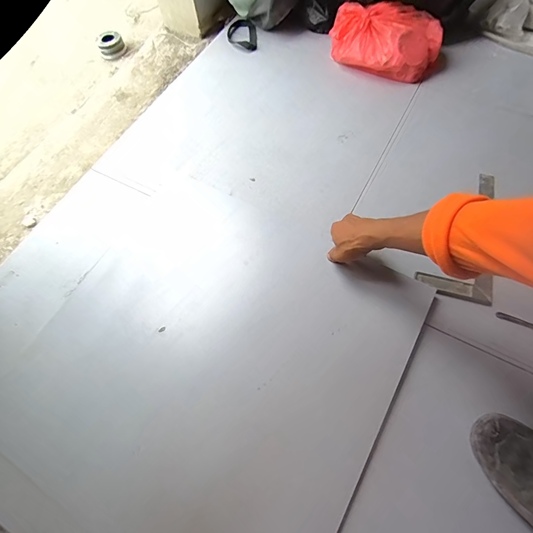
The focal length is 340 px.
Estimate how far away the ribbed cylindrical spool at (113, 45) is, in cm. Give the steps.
Opposite edges: (104, 32), (118, 58)
Actual size: about 9.8 cm
Size in pixels = sqrt((118 - 104)^2 + (58 - 32)^2) = 30 px
Distance from the camera = focal length * actual size / size in pixels = 340 * 9.8 / 30 = 111.1 cm
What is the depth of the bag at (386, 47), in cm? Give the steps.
Opposite edges: (328, 33), (443, 33)
Actual size: about 29.8 cm
Size in pixels = 443 - 328 = 115 px
Distance from the camera = focal length * actual size / size in pixels = 340 * 29.8 / 115 = 88.1 cm
